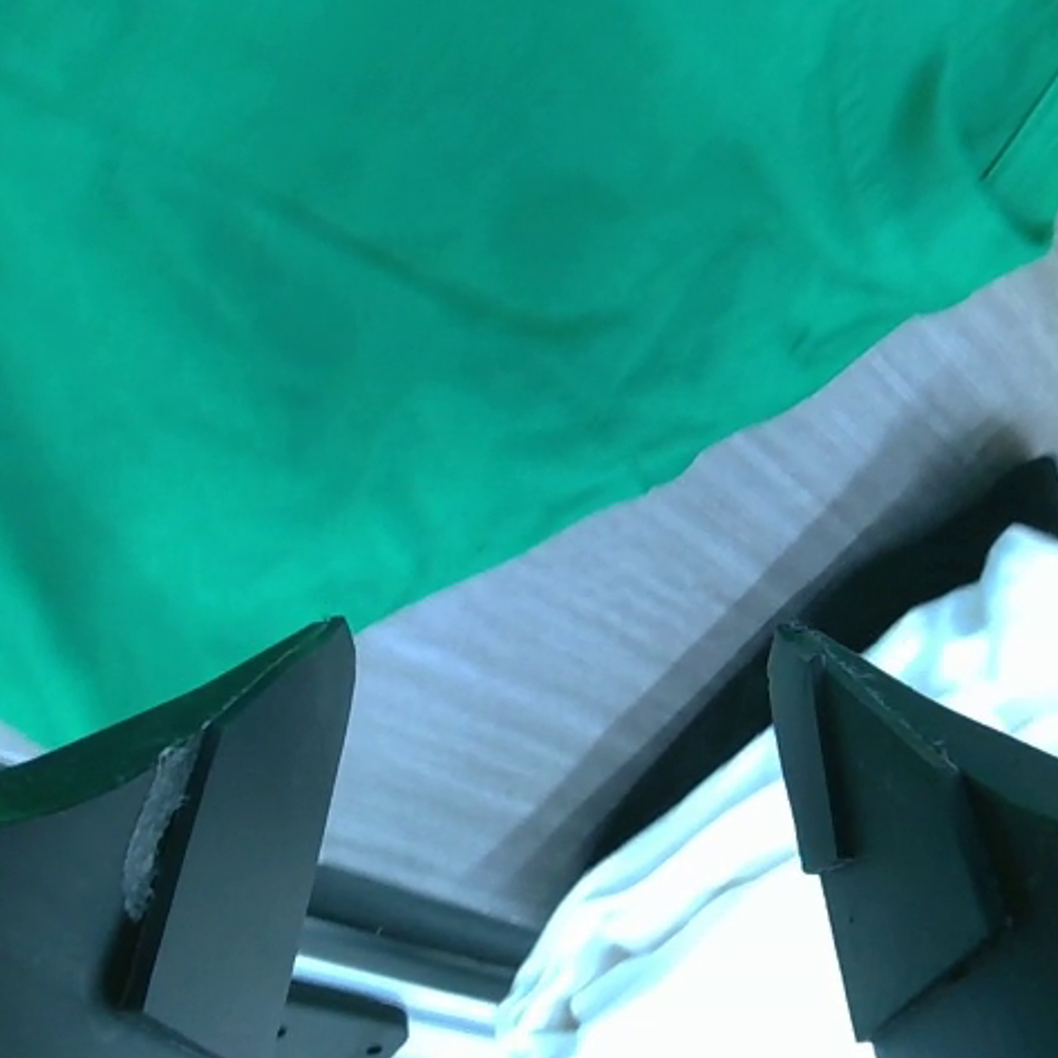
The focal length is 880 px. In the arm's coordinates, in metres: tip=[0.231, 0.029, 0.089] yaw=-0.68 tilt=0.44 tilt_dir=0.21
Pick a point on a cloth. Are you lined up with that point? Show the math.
Cloth: at (271, 314)
Where the gripper would land: (486, 467)
Error right in the image ~ -0.043 m
Error up in the image ~ 0.039 m
Image right, in the arm's axes = (cos(yaw), sin(yaw)) = (cos(-0.68), sin(-0.68)) = (0.778, -0.629)
Image up, in the arm's axes = (-sin(yaw), cos(yaw)) = (0.629, 0.778)
Move = error right * image right + error up * image up = -0.043 * (0.778, -0.629) + 0.039 * (0.629, 0.778) = (-0.009, 0.057) m
Goal = tip + move = (0.231, 0.029) + (-0.009, 0.057) = (0.222, 0.086) m
Distance to move = sqrt((-0.009)**2 + 0.057**2) = 0.058 m
Lined up (within 0.02 m)? 0.058 >= 0.02, so no
